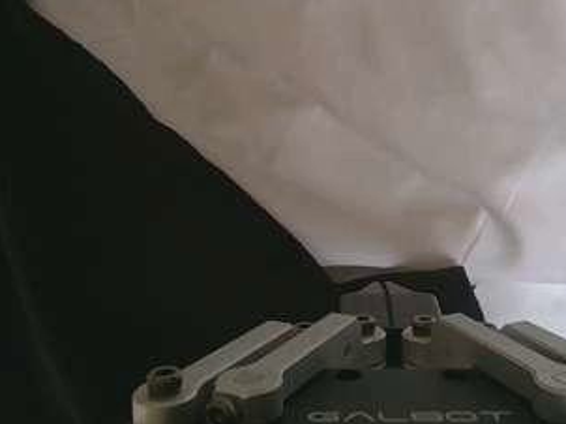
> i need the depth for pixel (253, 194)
The camera is 30.3 cm from pixel (253, 194).
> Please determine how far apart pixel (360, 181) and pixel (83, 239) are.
roughly 13.2 cm
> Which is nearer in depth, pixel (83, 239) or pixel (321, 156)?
The closer one is pixel (321, 156).
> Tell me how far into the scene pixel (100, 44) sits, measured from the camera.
I'd say 36.3 cm.
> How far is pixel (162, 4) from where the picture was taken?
About 34.4 cm from the camera.
